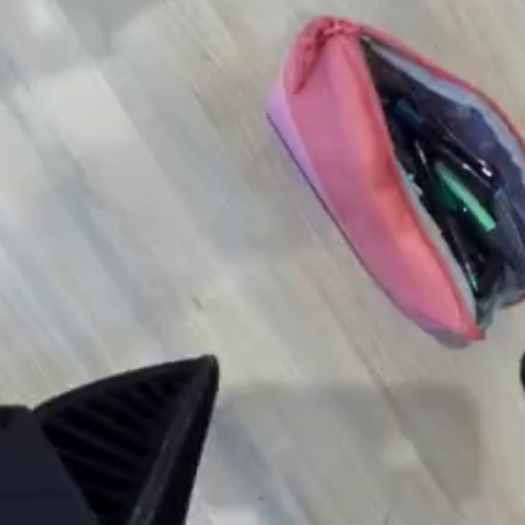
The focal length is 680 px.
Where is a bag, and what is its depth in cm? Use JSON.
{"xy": [486, 256], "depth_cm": 46.7}
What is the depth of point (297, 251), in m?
0.480
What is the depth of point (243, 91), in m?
0.478
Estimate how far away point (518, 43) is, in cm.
50.8
